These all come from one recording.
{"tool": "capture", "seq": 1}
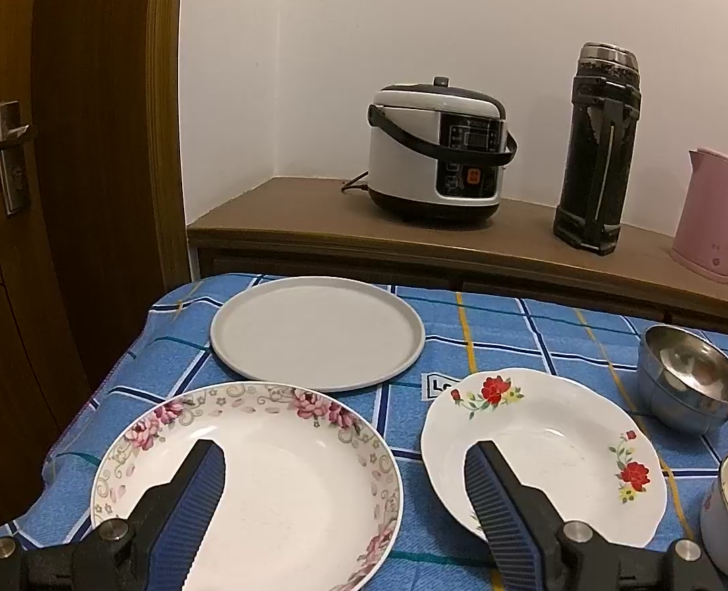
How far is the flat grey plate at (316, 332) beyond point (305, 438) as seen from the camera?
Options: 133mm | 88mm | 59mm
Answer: 133mm
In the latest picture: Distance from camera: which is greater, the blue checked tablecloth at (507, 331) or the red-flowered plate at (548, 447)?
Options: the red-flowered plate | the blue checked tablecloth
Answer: the blue checked tablecloth
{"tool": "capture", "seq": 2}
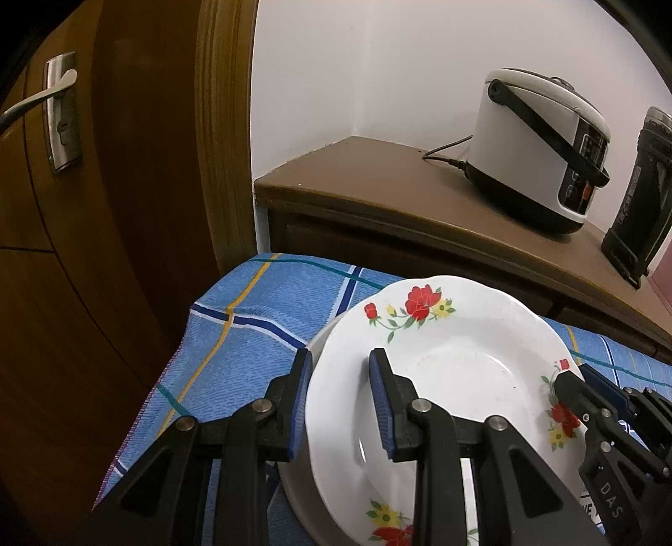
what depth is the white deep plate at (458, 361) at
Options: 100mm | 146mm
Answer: 146mm
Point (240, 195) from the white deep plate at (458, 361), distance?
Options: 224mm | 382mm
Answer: 224mm
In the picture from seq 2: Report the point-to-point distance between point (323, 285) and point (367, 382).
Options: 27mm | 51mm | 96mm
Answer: 96mm
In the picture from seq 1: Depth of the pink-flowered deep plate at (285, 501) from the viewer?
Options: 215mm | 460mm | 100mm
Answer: 215mm
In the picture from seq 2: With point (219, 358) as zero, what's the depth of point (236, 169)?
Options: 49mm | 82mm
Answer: 49mm
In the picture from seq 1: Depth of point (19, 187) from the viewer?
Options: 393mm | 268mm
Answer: 393mm
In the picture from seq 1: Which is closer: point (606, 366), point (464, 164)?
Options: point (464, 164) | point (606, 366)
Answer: point (606, 366)
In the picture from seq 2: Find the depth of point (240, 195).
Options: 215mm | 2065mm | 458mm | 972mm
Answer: 215mm
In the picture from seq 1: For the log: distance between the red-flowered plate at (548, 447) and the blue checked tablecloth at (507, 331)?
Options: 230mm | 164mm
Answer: 164mm
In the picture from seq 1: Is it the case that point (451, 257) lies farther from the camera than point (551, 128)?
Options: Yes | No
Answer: No
